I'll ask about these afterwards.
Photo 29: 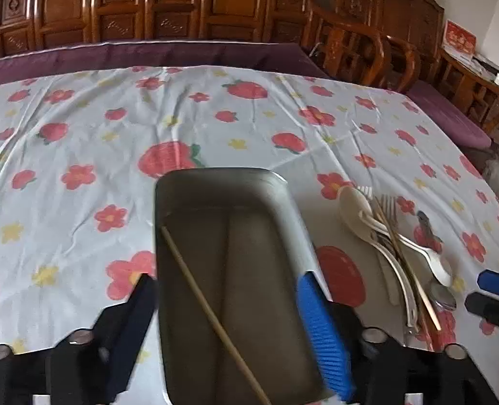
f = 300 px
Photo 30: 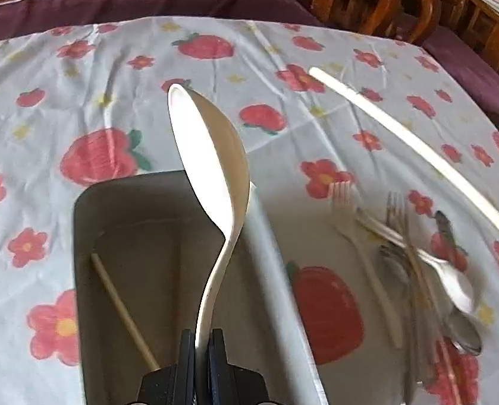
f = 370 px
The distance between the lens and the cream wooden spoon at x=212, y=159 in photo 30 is 0.122 m.
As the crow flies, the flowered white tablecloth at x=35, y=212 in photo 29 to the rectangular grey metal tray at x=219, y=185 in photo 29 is 0.205 m.
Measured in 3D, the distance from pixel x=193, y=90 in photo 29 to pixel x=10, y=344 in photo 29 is 0.463 m.
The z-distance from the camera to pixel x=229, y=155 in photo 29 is 0.376 m.
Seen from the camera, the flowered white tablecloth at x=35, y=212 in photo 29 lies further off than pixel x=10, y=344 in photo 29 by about 0.094 m.
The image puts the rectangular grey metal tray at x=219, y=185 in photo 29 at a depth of 0.284 m.
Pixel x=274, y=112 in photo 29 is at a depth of 0.477 m.
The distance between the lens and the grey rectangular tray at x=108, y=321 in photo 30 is 0.221 m.
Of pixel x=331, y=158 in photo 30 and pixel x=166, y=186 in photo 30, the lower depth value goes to pixel x=166, y=186 in photo 30.
